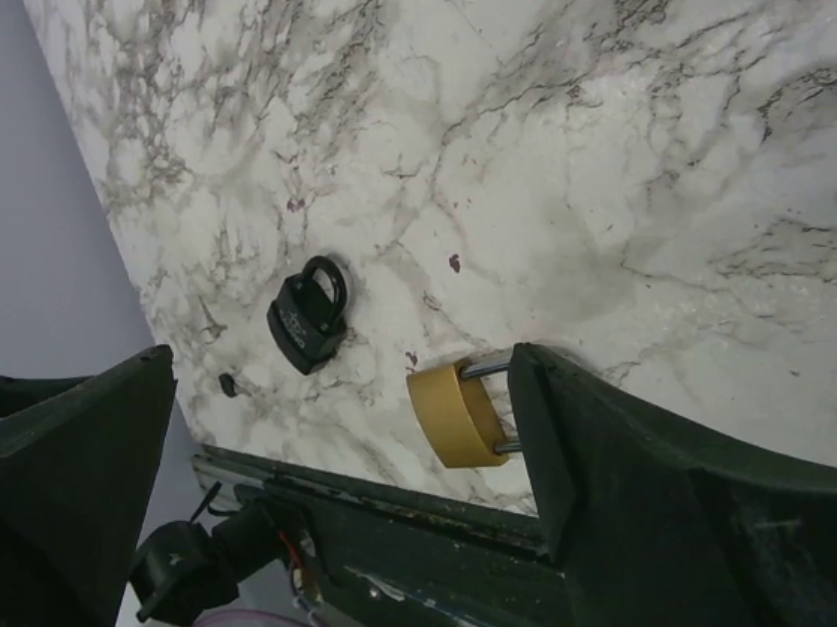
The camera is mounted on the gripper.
Would a hand coming straight in from the left edge of the frame pass the brass padlock near [455, 412]'s horizontal position before reaching the black padlock near [306, 319]'s?
(A) yes
(B) no
(B) no
Which side of the frame, right or left, would you cut away to lose the brass padlock near [455, 412] while keeping the black padlock near [306, 319]?
(A) left
(B) right
(B) right
